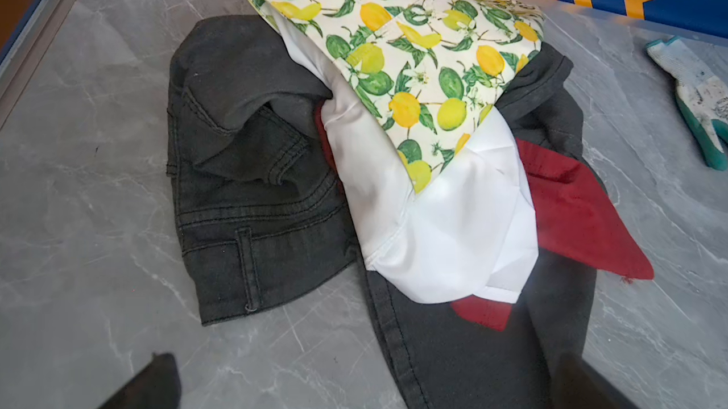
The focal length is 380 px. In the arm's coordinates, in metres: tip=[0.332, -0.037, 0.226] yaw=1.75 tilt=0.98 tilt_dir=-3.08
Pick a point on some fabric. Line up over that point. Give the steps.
Fabric: at (266, 233)
Spot straight below the gripper: (314, 379)
Error right in the picture ≈ -0.045 m
Error up in the picture ≈ 0.095 m
Picture right, in the arm's axes = (cos(yaw), sin(yaw)) = (cos(1.75), sin(1.75)) = (-0.178, 0.984)
Picture up, in the arm's axes = (-sin(yaw), cos(yaw)) = (-0.984, -0.178)
Move = error right * picture right + error up * picture up = -0.045 * (-0.178, 0.984) + 0.095 * (-0.984, -0.178) = (-0.085, -0.061) m
Target = tip + move = (0.332, -0.037) + (-0.085, -0.061) = (0.247, -0.098) m
Distance to move = sqrt((-0.085)^2 + (-0.061)^2) = 0.105 m
Already lined up (within 0.02 m)? 0.105 >= 0.02, so no
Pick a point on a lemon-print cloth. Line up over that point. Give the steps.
Lemon-print cloth: at (429, 41)
Spot straight below the gripper: (314, 379)
Error right in the picture ≈ 0.062 m
Error up in the picture ≈ 0.197 m
Picture right, in the arm's axes = (cos(yaw), sin(yaw)) = (cos(1.75), sin(1.75)) = (-0.178, 0.984)
Picture up, in the arm's axes = (-sin(yaw), cos(yaw)) = (-0.984, -0.178)
Move = error right * picture right + error up * picture up = 0.062 * (-0.178, 0.984) + 0.197 * (-0.984, -0.178) = (-0.205, 0.026) m
Target = tip + move = (0.332, -0.037) + (-0.205, 0.026) = (0.127, -0.011) m
Distance to move = sqrt((-0.205)^2 + 0.026^2) = 0.207 m
Already lined up (within 0.02 m)? 0.207 >= 0.02, so no
